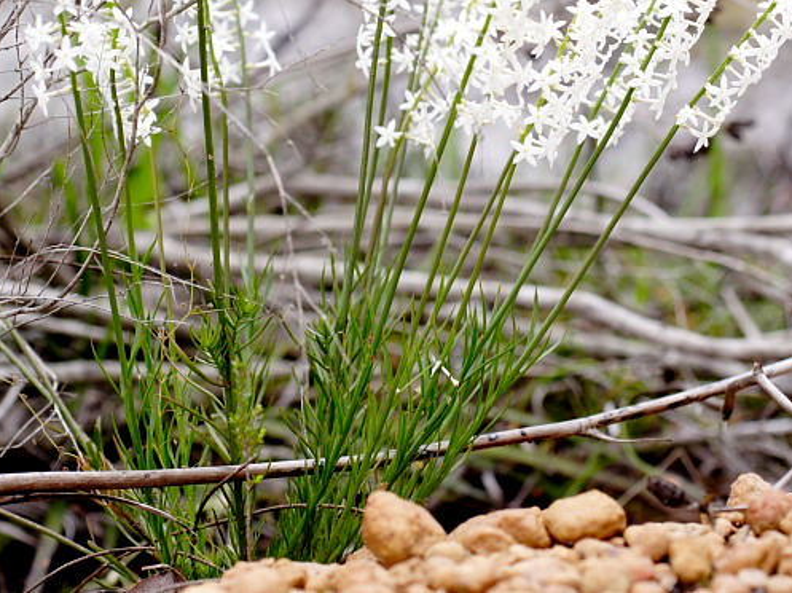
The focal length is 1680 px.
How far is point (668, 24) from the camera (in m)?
0.712
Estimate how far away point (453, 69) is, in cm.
70.2
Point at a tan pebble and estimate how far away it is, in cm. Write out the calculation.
Pixel: (584, 517)
Edge pixels: (544, 522), (623, 514)
Apparent size = √((623 - 544)² + (522 - 514)²) = 79 px
Real size ≈ 3.3 cm
Distance from the camera = focal length × real size / apparent size = 1680 × 3.3 / 79 = 70.2 cm
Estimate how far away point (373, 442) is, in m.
0.733
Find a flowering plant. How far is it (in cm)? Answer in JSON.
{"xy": [415, 113], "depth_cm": 72.0}
